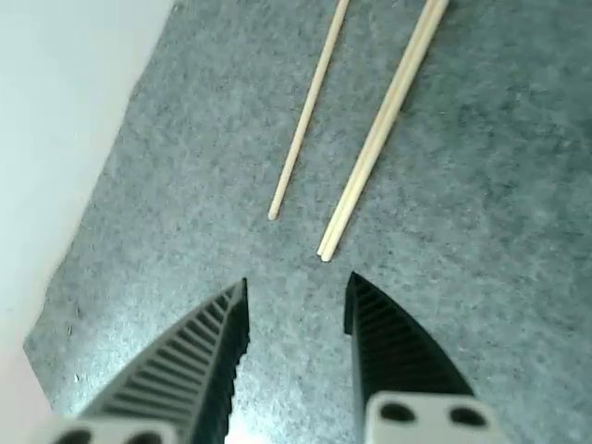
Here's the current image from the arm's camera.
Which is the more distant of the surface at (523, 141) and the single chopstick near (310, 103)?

Looks like the single chopstick near (310, 103).

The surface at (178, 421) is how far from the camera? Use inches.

The depth is 3 in.

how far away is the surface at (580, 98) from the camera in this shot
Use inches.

Approximately 8 in.

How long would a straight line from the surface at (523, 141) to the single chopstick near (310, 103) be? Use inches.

Straight line: 5 in.

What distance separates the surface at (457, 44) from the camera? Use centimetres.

Depth: 22 cm.

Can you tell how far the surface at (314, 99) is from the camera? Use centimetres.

I'd say 28 cm.

